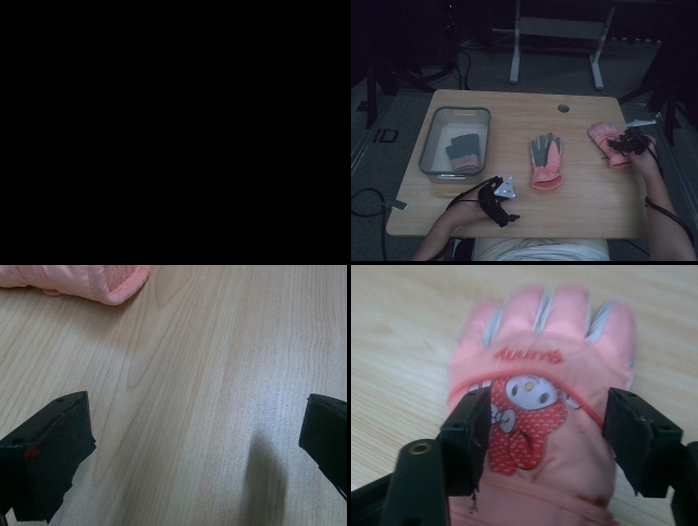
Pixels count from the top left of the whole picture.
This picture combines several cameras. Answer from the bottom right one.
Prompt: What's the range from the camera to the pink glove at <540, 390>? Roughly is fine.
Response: 99 millimeters

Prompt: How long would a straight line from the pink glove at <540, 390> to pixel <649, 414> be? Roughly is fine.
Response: 43 millimeters

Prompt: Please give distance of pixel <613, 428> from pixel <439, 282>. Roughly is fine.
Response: 183 millimeters

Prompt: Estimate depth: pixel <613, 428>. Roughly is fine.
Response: 85 millimeters

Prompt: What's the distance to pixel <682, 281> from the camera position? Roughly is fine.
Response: 202 millimeters

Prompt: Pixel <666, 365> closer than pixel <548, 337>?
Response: no

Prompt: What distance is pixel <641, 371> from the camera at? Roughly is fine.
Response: 162 millimeters

